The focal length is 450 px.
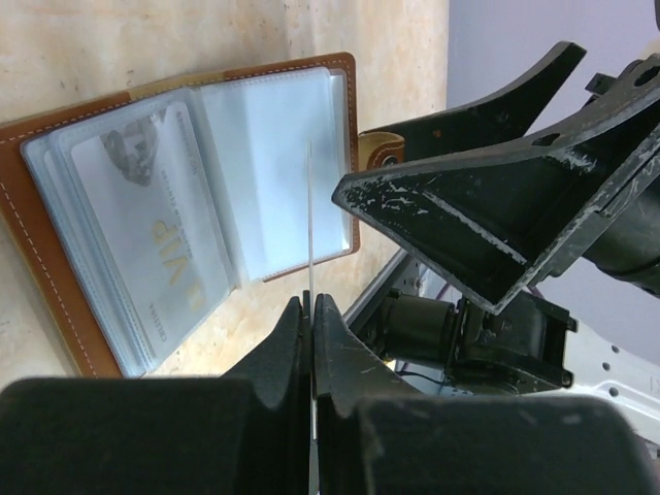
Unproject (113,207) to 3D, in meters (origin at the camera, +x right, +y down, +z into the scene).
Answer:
(-0.072, -0.013, 0.145)

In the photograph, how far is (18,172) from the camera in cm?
12.3

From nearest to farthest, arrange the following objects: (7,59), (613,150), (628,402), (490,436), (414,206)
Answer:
(490,436) < (7,59) < (613,150) < (414,206) < (628,402)

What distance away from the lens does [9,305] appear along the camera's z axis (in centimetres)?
13.2

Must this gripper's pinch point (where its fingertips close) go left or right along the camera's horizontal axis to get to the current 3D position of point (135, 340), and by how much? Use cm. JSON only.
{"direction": "left", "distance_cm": 6.6}

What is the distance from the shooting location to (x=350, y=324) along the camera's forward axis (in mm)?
376

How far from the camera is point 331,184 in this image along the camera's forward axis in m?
0.209

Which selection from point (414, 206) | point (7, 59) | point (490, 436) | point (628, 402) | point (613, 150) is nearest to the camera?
point (490, 436)

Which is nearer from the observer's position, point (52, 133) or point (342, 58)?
point (52, 133)

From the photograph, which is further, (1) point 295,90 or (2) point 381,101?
(2) point 381,101

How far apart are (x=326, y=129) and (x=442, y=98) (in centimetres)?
40.3

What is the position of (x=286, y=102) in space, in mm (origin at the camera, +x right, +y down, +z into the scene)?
(-18, -60, 183)

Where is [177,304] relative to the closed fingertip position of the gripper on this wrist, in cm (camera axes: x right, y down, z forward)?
(-5.5, 0.4, 2.7)

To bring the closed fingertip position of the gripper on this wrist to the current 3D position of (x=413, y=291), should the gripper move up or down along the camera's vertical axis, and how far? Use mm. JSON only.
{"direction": "down", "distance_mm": 28}

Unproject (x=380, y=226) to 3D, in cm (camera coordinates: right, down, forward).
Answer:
(2.0, -0.9, 18.6)

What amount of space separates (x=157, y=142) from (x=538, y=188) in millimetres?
140

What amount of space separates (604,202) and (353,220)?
4.37 inches

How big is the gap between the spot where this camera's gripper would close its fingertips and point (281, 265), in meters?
0.076

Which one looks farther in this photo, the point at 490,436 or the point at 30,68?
the point at 30,68

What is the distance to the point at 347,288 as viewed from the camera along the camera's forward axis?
365mm

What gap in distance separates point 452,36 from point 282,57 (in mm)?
406

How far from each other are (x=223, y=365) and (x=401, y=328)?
204 millimetres

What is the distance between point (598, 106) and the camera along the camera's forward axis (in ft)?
0.493

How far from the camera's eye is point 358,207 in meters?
0.184

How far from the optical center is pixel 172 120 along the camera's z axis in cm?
16.3

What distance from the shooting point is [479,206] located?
0.571 feet

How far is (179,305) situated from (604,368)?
0.337m
